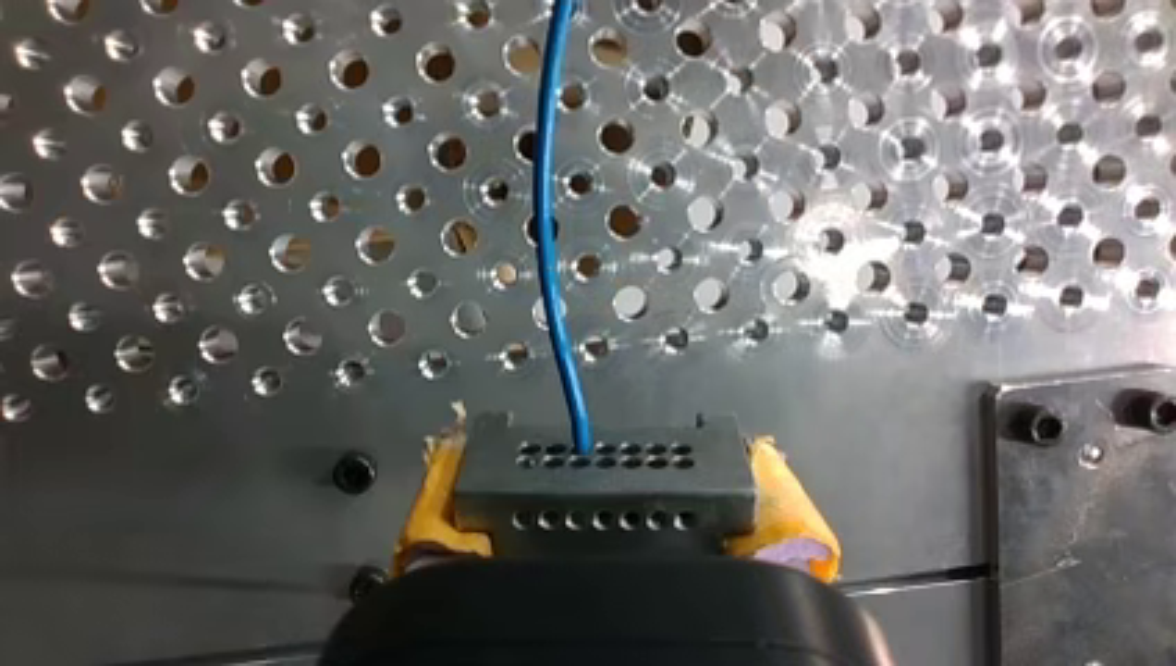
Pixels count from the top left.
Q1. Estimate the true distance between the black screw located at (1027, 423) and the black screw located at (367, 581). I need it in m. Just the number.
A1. 0.167

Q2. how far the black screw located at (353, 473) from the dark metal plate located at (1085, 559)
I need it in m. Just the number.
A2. 0.188

